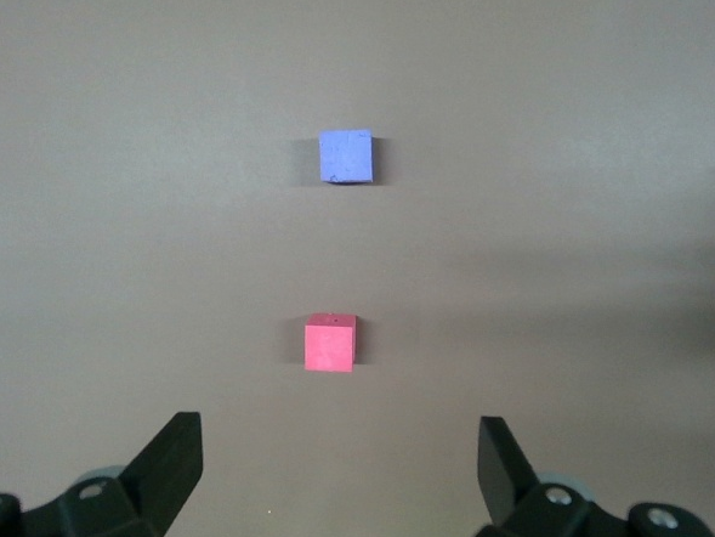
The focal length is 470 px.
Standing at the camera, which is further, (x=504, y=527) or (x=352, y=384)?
(x=352, y=384)

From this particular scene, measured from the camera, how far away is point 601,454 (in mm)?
653

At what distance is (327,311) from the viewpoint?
64.6cm

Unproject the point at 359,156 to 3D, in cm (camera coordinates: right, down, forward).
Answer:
(0.3, -13.4, 56.2)

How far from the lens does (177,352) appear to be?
667 mm

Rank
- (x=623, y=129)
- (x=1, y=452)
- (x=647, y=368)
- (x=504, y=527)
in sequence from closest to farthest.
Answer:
(x=504, y=527)
(x=623, y=129)
(x=647, y=368)
(x=1, y=452)

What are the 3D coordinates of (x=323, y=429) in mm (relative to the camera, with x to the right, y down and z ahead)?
(-48, 229, 671)

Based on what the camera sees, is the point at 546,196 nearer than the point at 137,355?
Yes

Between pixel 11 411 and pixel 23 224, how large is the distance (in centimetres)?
27.4

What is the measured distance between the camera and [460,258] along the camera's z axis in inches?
24.67

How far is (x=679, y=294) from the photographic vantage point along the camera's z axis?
0.617m

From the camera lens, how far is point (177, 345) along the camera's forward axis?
665 millimetres

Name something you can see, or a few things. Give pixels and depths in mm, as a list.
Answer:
- purple cube [345,157]: 563 mm
- red-pink cube [330,342]: 592 mm

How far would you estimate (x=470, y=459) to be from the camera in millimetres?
665

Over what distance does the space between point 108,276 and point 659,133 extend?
76.0 centimetres

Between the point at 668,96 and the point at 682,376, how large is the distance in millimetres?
375

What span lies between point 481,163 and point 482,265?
0.441ft

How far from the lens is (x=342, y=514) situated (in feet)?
2.256
